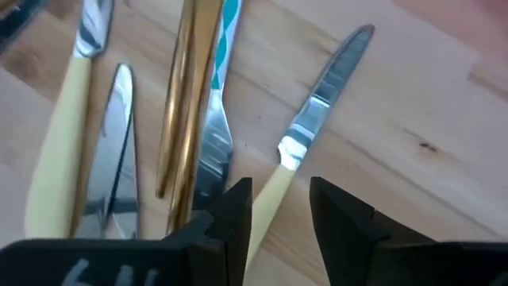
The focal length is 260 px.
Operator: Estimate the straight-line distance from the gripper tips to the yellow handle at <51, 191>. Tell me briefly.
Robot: 13.3 cm, roughly.
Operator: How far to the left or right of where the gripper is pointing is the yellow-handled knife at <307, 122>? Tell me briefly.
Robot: Should be 2.0 cm right.
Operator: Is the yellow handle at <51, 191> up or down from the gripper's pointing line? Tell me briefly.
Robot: Go down.
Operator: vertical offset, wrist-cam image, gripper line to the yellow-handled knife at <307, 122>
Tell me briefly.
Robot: Around 1.3 cm up, I think.
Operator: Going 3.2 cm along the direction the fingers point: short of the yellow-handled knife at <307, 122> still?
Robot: yes
